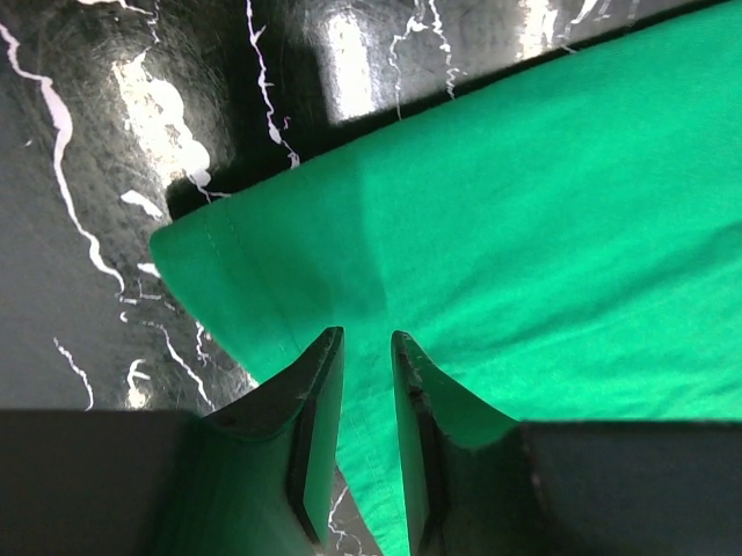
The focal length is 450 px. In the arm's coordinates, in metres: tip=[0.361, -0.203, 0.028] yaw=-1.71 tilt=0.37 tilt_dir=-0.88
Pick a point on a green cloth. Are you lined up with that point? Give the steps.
Green cloth: pixel (542, 225)
Spot straight below the gripper: (360, 323)
Error right in the image ≈ 0.063 m
Error up in the image ≈ 0.031 m
Image right, in the arm's axes = (cos(yaw), sin(yaw)) = (cos(-1.71), sin(-1.71)) = (-0.139, -0.990)
Image up, in the arm's axes = (-sin(yaw), cos(yaw)) = (0.990, -0.139)
Move = error right · image right + error up · image up = 0.063 · (-0.139, -0.990) + 0.031 · (0.990, -0.139) = (0.022, -0.067) m
New position = tip + move = (0.361, -0.203) + (0.022, -0.067) = (0.383, -0.270) m
Length of the move = √(0.022² + (-0.067)²) = 0.071 m
Lined up (within 0.02 m)? 0.071 ≥ 0.02, so no
